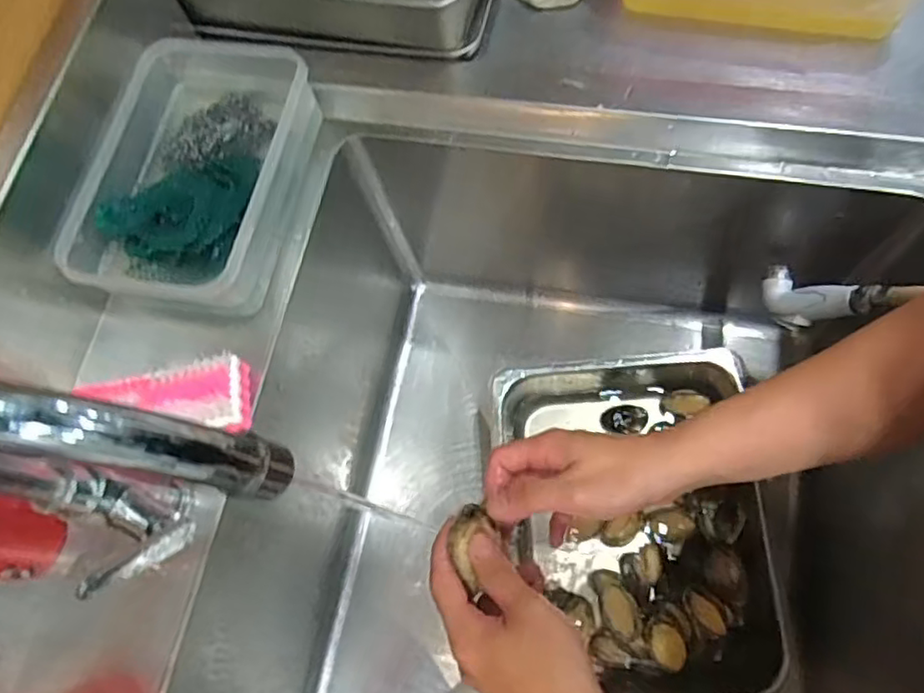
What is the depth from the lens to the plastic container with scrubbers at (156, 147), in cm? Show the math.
Edge pixels: (238, 44), (156, 302)
True span across the line of sight ≈ 22.0 cm
Apparent span = √((238 - 156)² + (302 - 44)²) = 271 px
Focal length ≈ 650 px
Depth = focal length × true span / apparent span = 650 × 22.0 / 271 = 52.8 cm
